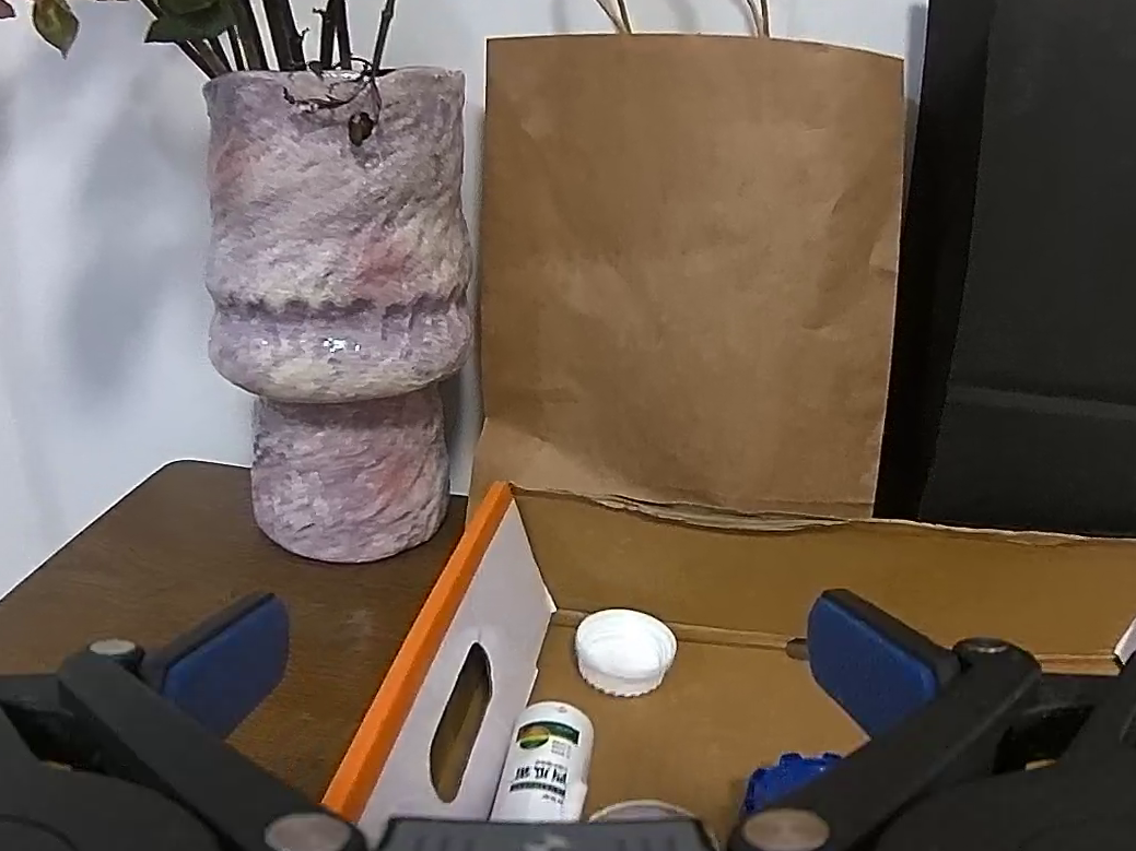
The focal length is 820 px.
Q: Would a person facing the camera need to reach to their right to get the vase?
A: yes
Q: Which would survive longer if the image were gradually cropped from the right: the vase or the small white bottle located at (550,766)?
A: the vase
